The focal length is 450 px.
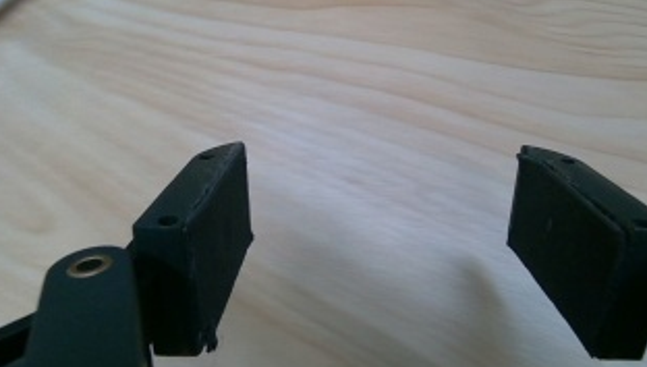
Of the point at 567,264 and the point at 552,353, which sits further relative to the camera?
the point at 552,353

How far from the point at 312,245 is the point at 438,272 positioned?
3.4 cm

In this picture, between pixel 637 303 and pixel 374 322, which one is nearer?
pixel 637 303

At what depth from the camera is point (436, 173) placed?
13.2 centimetres

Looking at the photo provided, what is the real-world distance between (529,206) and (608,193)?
0.02 metres

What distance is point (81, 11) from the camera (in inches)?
7.00

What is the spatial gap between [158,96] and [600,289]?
139mm

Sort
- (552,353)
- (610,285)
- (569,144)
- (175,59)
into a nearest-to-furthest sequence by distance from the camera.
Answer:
(610,285) → (552,353) → (569,144) → (175,59)

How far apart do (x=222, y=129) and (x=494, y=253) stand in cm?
9.0

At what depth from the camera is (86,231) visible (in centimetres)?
13.3

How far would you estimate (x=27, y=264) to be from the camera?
0.424 ft

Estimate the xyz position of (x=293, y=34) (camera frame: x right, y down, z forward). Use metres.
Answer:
(-0.011, -0.055, 0.163)

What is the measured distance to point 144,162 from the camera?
0.465 ft

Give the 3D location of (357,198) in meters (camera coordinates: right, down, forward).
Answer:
(0.010, 0.004, 0.130)

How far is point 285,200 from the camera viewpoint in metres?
0.13

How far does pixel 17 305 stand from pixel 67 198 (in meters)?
0.03

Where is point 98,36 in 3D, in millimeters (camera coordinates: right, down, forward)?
(-85, -56, 170)

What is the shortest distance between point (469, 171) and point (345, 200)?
38 mm

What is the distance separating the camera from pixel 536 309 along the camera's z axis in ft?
0.37

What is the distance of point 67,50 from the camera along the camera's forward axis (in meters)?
0.17

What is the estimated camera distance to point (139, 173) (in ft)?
0.46

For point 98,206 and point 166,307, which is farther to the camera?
point 98,206

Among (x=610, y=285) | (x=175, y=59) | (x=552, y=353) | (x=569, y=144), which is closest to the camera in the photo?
(x=610, y=285)
